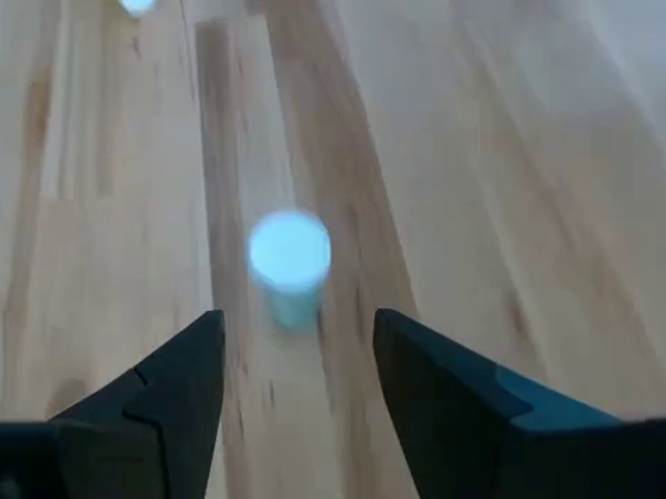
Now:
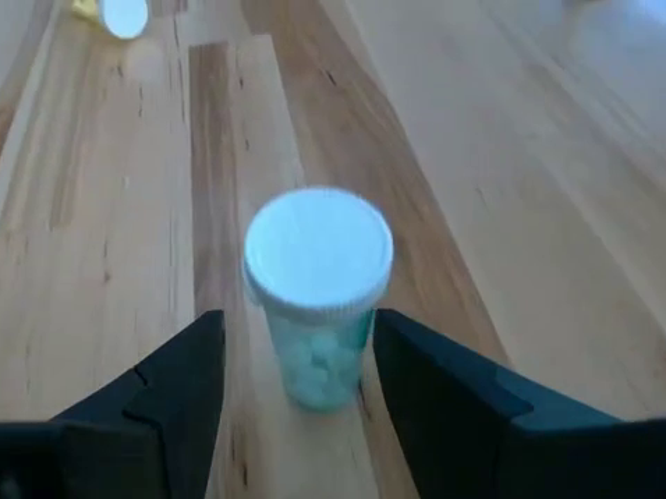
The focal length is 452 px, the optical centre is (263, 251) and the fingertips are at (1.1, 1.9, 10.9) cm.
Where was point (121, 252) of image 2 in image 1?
[156, 220]
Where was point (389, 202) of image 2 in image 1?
[349, 180]
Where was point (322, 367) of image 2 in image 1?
[294, 308]
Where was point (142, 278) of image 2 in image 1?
[173, 244]
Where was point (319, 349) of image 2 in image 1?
[293, 299]
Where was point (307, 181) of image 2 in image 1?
[290, 166]
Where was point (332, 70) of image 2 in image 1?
[317, 60]
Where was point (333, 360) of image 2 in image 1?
[300, 304]
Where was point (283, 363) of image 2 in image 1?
[270, 305]
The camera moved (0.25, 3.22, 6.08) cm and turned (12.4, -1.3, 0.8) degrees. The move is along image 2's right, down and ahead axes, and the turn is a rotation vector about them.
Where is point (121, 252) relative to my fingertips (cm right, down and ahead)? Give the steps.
Match in image 1: (156, 220)
Lens distortion: small
With the camera's turn undone = (156, 220) rotated by (-12.4, 1.3, -0.8) degrees = (166, 320)
Shift in y = 320 − 252 = 68 px
Pixels from centre = 320 − 251 = 69 px
Depth = (focal length × move down − pixels from centre × move ahead) / shift = (452 × 3.22 − 69 × 6.08) / 68 = (1455.44 − 419.52) / 68 = 1035.92 / 68 = 15.2 cm
Right of the camera = (x − centre x) × depth / focal length = (121 − 263) × 15.2 / 452 = -4.8 cm
Down from the camera = (y − centre y) × depth / focal length = (252 − 251) × 15.2 / 452 = 0.0 cm
Offset = (right, down, depth) − fingertips = (-4.8, 0.0, 15.2) − (1.1, 1.9, 10.9) = (-5.9, -1.9, 4.3) cm
Between the fingers? no
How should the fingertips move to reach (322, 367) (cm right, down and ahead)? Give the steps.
Match in image 1: (294, 308)
Lens distortion: small
With the camera's turn undone = (294, 308) rotated by (-12.4, 1.3, -0.8) degrees = (308, 412)
Shift in y = 412 − 367 = 45 px
Pixels from centre = 412 − 251 = 161 px
Depth = (focal length × move down − pixels from centre × move ahead) / shift = (452 × 3.22 − 161 × 6.08) / 45 = (1455.44 − 978.88) / 45 = 476.56 / 45 = 10.6 cm
Right of the camera = (x − centre x) × depth / focal length = (322 − 263) × 10.6 / 452 = 1.4 cm
Down from the camera = (y − centre y) × depth / focal length = (367 − 251) × 10.6 / 452 = 2.7 cm
Offset = (right, down, depth) − fingertips = (1.4, 2.7, 10.6) − (1.1, 1.9, 10.9) = (0.3, 0.8, -0.3) cm
Between the fingers? yes
